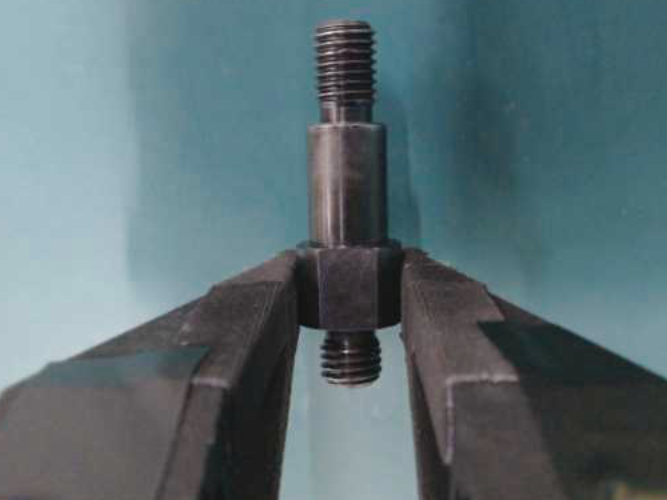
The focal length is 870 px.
Question: Range to the shaft seen at <347, 179>? Use cm. Tell me briefly.
Answer: I'd say 15.1 centimeters.

Question: Range to the point at <50, 58>? Use cm. Tell me briefly.
Answer: I'd say 17.2 centimeters.

Question: Range to the point at <116, 42>? Use cm. Tell me briefly.
Answer: I'd say 17.1 centimeters.

Question: Range to the point at <144, 58>? Use cm. Tell me briefly.
Answer: I'd say 17.1 centimeters.

Question: Range to the point at <283, 52>? Use cm. Tell me briefly.
Answer: I'd say 17.1 centimeters.

Question: Range to the point at <424, 4>? Use cm. Tell me briefly.
Answer: I'd say 16.7 centimeters.

Question: Has the point at <183, 70> got more than 9.5 centimeters of space between it and the camera? Write 1 for yes and 0 for no.
Answer: 1

